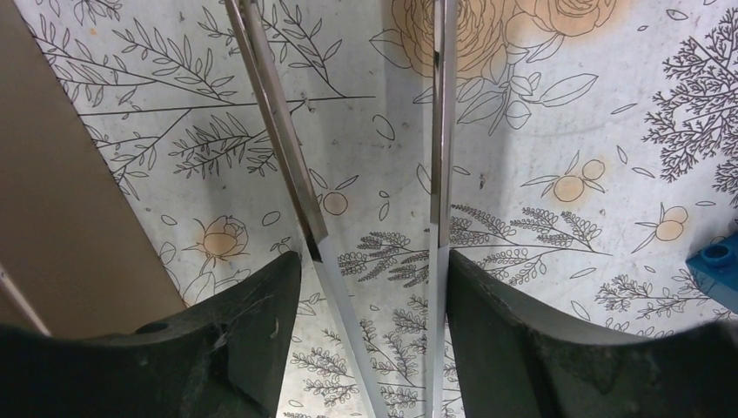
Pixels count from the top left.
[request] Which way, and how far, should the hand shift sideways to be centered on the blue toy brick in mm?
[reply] 133 millimetres right or so.
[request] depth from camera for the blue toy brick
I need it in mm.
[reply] Maybe 144 millimetres.
